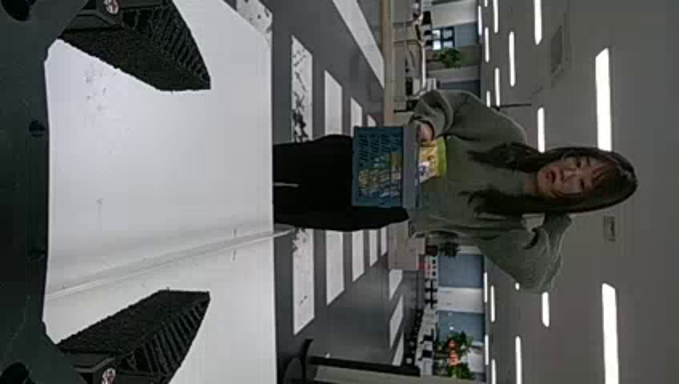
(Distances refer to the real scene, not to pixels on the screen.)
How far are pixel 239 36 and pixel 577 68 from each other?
5016 millimetres

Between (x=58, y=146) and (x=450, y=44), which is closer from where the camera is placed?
(x=58, y=146)

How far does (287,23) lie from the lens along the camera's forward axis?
2.570 metres

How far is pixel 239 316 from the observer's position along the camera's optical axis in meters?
0.604

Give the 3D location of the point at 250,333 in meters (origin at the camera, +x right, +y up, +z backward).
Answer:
(-0.163, -0.263, -0.634)

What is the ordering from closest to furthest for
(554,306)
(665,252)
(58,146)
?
(58,146) → (665,252) → (554,306)

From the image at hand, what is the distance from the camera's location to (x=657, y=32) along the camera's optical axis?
271.1cm

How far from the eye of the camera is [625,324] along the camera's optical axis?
320.8 cm

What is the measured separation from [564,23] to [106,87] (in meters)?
5.905

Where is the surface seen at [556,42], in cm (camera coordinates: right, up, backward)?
(319.0, 218.5, -506.3)

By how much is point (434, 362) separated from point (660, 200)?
8430mm

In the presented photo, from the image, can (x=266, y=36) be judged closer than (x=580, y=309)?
Yes

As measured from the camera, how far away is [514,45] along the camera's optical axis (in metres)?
7.846

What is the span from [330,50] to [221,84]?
3177 millimetres

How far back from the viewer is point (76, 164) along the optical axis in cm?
35.5

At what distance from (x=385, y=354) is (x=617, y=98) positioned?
5166mm

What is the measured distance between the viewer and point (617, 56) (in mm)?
3321

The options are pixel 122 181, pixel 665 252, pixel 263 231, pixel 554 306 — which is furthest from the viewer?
pixel 554 306

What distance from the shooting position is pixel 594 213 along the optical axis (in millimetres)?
3834

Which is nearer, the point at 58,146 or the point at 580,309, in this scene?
the point at 58,146

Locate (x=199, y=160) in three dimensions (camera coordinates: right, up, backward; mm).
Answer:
(-217, 46, -536)

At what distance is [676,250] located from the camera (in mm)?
2507

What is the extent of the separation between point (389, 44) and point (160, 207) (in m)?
6.877
